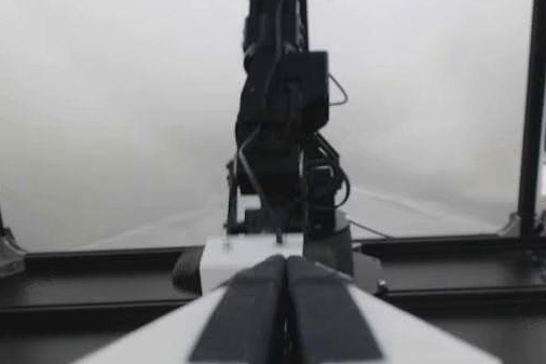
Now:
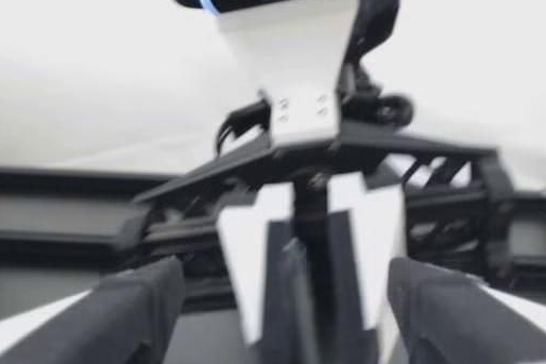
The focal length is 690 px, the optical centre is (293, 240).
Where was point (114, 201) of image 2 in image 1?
[135, 274]
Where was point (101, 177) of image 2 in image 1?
[123, 255]
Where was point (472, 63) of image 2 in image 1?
[426, 131]
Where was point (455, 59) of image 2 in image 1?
[412, 130]
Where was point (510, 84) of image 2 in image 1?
[461, 146]
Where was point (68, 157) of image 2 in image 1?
[92, 240]
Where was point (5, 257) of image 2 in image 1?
[51, 327]
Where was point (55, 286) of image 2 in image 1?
[95, 346]
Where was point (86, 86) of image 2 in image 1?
[104, 180]
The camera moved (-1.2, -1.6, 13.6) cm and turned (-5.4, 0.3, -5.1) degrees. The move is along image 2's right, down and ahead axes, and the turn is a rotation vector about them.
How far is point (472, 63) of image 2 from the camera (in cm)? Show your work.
In image 1: (426, 131)
Lens distortion: small
Without the rotation = (426, 131) rotated by (5.4, -0.3, 5.1) degrees = (437, 76)
Disparity in x = 437 - 472 = -35 px
Pixels from centre = 437 - 293 = 144 px
Depth = (focal length × move right - pixels from centre × move ahead) / disparity = (690 × (-1.2) - 144 × 13.6) / (-35) = (-828 - 1958.4) / (-35) = -2786.4 / (-35) = 79.6 cm
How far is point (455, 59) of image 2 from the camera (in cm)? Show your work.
In image 1: (412, 130)
Lens distortion: small
Without the rotation = (412, 130) rotated by (5.4, -0.3, 5.1) degrees = (423, 73)
Disparity in x = 423 - 455 = -32 px
Pixels from centre = 423 - 293 = 130 px
Depth = (focal length × move right - pixels from centre × move ahead) / disparity = (690 × (-1.2) - 130 × 13.6) / (-32) = (-828 - 1768) / (-32) = -2596 / (-32) = 81.1 cm
